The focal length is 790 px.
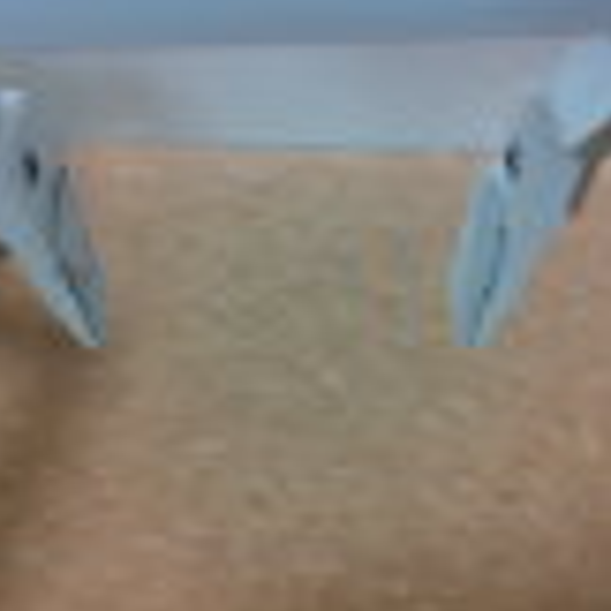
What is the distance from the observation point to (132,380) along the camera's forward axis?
0.37 meters

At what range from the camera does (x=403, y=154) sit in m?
0.45

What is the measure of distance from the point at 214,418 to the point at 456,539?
0.12m

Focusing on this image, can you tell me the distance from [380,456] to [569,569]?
80mm

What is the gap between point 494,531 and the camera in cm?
29.5

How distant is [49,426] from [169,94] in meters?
0.21

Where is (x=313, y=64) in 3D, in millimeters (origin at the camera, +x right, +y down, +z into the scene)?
(4, -130, 427)

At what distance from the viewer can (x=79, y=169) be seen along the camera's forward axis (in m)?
0.48

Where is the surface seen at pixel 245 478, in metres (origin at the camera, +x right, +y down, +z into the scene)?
(-0.025, 0.071, 0.324)

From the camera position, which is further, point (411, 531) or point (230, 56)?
point (230, 56)

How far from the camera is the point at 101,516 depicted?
1.058ft

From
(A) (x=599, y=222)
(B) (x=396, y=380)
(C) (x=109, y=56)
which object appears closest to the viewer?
(B) (x=396, y=380)

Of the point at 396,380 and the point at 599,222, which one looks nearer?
the point at 396,380

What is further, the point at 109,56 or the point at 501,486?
the point at 109,56

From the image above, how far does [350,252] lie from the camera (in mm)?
403

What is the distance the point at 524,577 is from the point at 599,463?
0.183 feet

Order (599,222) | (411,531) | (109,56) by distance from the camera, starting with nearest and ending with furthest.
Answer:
1. (411,531)
2. (599,222)
3. (109,56)

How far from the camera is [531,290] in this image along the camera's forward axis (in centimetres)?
36.9

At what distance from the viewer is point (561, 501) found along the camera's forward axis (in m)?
0.30

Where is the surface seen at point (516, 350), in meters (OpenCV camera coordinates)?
(0.092, 0.020, 0.347)

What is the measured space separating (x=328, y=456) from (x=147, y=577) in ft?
0.27

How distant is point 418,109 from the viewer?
433mm
